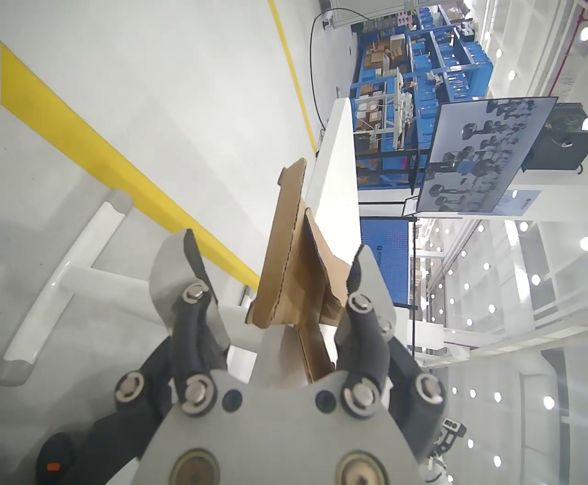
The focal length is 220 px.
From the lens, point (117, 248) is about 1.9 ft away.
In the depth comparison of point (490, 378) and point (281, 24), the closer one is point (281, 24).
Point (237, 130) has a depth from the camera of 3.4 ft.
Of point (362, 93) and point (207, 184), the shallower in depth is point (207, 184).
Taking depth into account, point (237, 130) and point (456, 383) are 23.4 ft apart.
